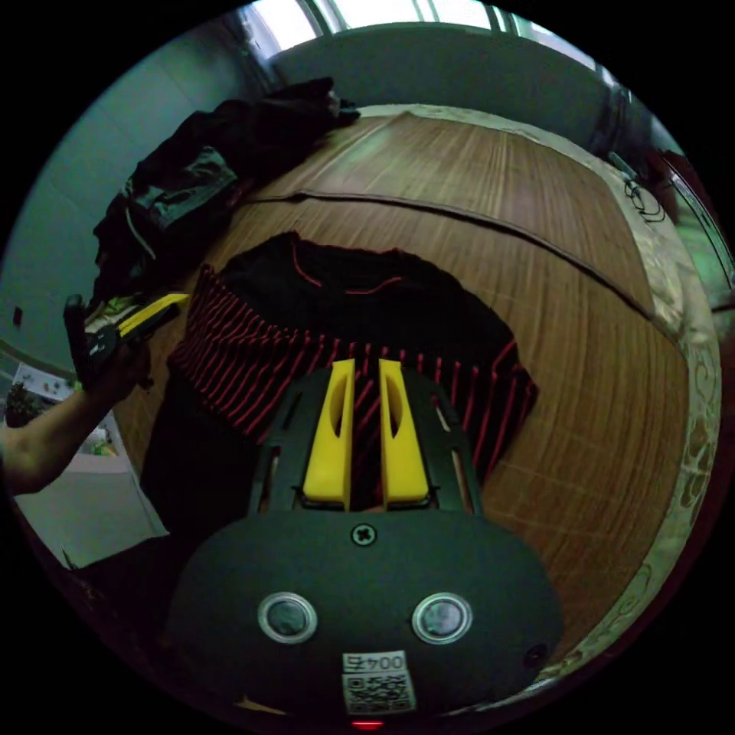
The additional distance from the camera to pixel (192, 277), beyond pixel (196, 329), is 0.062 m.
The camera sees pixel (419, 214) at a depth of 0.265 m.
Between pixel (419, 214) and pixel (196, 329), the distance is 0.412 m.
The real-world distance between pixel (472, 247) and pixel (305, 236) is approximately 0.255 m.
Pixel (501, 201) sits 0.239 m from the camera.
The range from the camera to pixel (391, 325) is 0.232 m.
